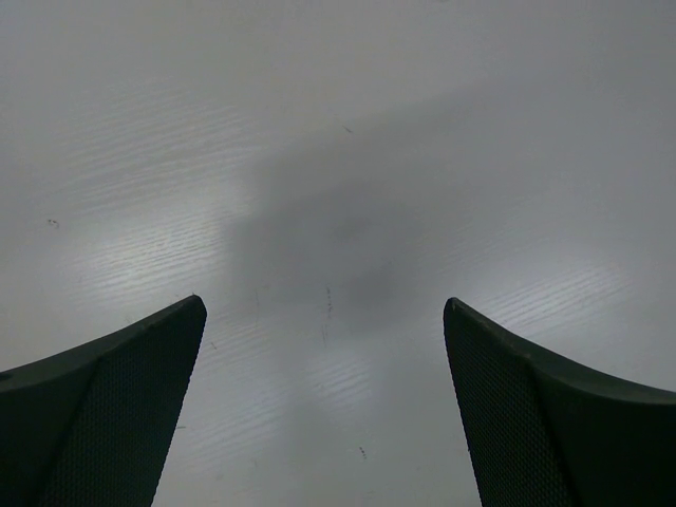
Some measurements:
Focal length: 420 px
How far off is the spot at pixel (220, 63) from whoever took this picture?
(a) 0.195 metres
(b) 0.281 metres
(b)

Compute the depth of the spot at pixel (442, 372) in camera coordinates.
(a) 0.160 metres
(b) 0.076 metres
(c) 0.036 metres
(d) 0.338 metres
(d)

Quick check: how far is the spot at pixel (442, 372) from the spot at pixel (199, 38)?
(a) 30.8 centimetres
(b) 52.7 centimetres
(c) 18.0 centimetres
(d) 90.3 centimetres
(a)

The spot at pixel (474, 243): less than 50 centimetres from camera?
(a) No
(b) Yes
(b)

